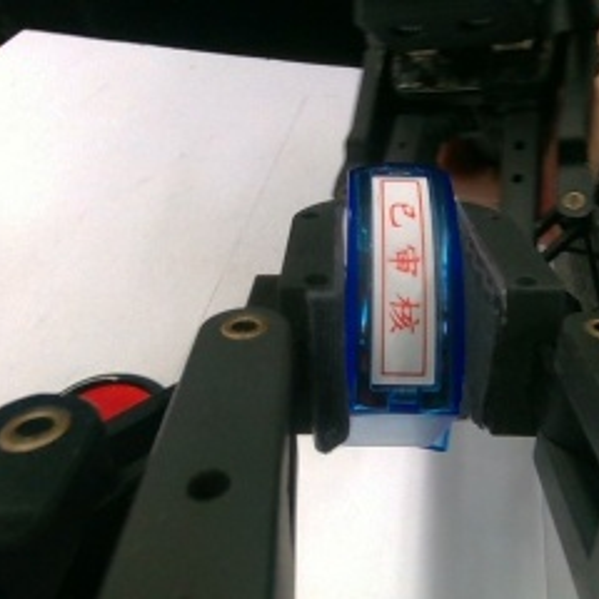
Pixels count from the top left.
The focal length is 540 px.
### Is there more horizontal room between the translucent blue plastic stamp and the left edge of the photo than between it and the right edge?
Yes

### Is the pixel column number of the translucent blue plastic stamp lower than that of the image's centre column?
No

